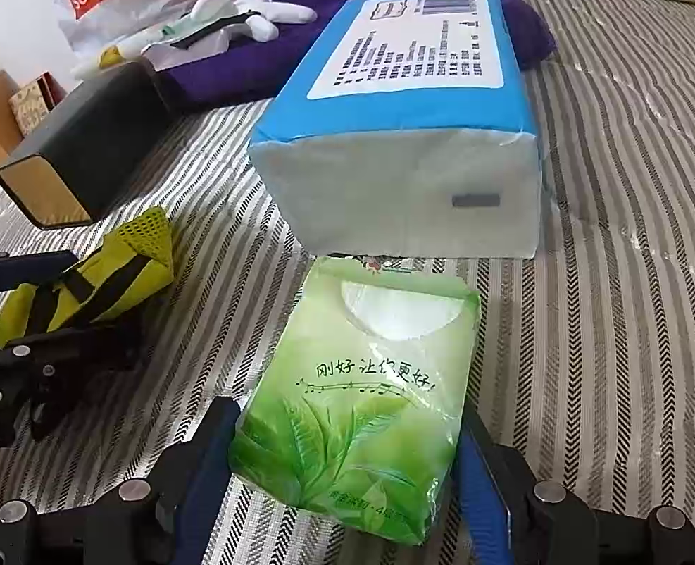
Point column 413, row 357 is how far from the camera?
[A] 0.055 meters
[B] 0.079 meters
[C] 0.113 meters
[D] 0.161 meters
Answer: [C] 0.113 meters
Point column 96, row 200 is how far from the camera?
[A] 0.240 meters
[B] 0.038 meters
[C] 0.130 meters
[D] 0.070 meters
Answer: [A] 0.240 meters
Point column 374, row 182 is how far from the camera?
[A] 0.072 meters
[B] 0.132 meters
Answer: [B] 0.132 meters
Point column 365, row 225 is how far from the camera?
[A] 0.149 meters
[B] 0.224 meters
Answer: [A] 0.149 meters
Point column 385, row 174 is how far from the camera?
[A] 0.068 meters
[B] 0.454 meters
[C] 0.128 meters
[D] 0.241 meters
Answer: [C] 0.128 meters
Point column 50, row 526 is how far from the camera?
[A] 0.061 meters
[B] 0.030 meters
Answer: [A] 0.061 meters
